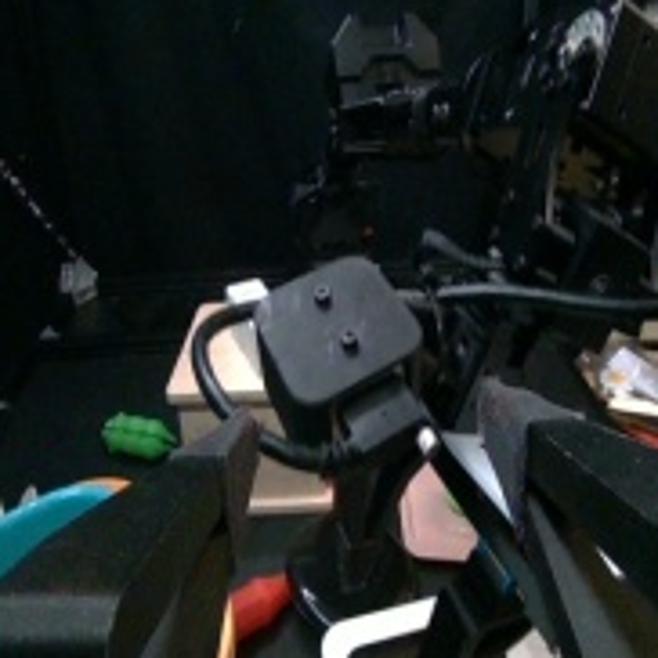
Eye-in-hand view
> Which of these is closer to the viewer: the point at (215, 84) or the point at (63, 652)?
The closer one is the point at (63, 652).
> What is the depth value of the point at (186, 106), in inches? No need to be exact.
Around 35 inches.
> Quick one: depth of the point at (56, 66), in inches? No need to be exact.
The point at (56, 66) sits about 34 inches away.
> From the camera's point of view, which is nearer: the point at (309, 124) or the point at (388, 630)?
That's the point at (388, 630).
> Camera-to-point at (52, 59) range, in inches? No need to be exact.
34 inches, roughly.
